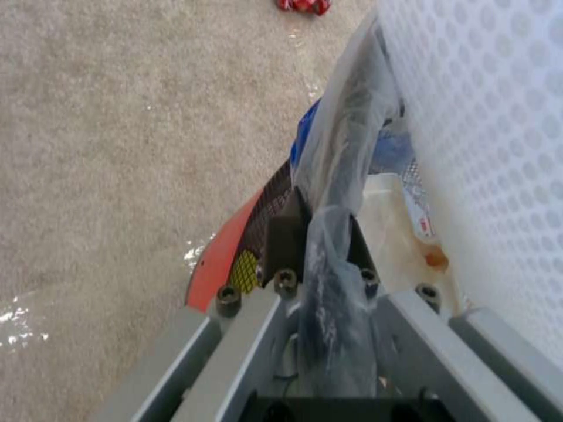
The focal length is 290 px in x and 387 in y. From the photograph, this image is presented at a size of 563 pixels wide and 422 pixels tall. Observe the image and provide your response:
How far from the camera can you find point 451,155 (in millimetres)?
108

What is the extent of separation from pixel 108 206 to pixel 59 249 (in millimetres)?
62

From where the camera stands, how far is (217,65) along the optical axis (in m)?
0.498

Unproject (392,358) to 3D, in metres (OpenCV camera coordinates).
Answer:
(0.034, 0.034, 0.086)

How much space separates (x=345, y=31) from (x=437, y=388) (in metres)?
0.737

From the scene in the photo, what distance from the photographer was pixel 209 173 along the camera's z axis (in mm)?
431

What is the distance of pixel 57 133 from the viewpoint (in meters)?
0.357

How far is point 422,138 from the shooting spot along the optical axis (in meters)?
0.124

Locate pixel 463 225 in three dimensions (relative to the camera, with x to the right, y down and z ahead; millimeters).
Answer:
(77, 5, 121)

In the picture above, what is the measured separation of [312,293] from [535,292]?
76 millimetres

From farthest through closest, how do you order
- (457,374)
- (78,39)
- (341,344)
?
(78,39)
(341,344)
(457,374)

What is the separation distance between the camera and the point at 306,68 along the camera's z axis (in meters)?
0.598

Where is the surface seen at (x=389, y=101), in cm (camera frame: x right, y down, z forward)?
(4.7, -3.5, 12.4)

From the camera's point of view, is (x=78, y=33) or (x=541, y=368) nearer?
(x=541, y=368)

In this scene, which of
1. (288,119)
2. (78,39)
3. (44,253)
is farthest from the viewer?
(288,119)

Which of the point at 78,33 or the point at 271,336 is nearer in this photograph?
the point at 271,336

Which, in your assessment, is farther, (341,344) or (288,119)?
(288,119)

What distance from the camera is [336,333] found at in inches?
3.57

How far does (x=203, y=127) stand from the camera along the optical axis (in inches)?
17.70

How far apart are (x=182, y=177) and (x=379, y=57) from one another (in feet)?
1.120

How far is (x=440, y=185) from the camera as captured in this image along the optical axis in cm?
12.5

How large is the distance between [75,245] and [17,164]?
0.313 ft

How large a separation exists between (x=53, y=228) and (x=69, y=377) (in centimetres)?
12.5
